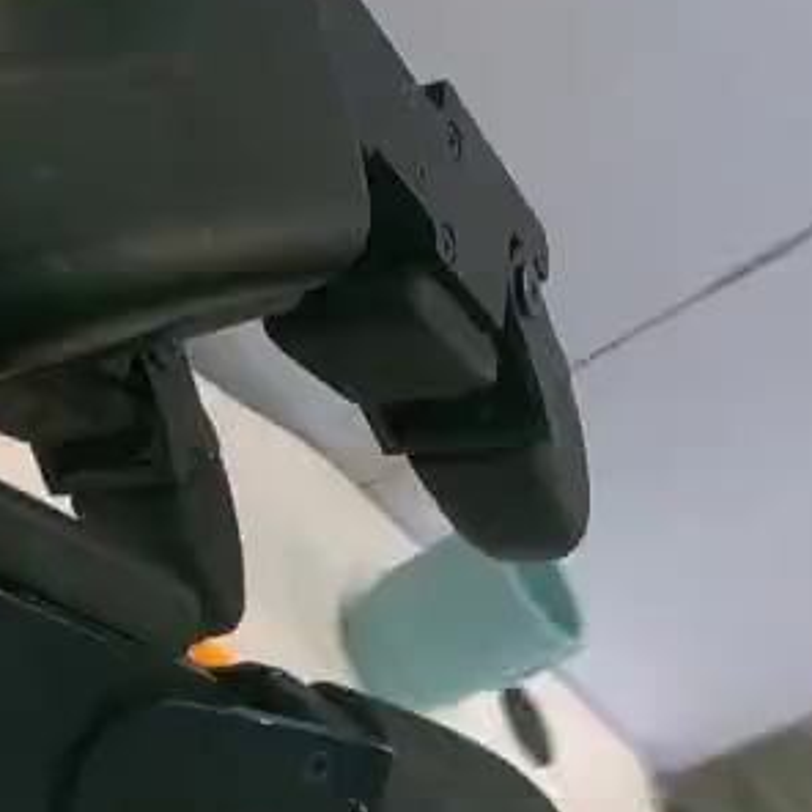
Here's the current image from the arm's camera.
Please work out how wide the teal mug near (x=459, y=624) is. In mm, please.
81 millimeters
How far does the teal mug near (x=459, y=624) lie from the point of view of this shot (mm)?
547 millimeters
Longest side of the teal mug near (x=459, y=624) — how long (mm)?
125 millimeters
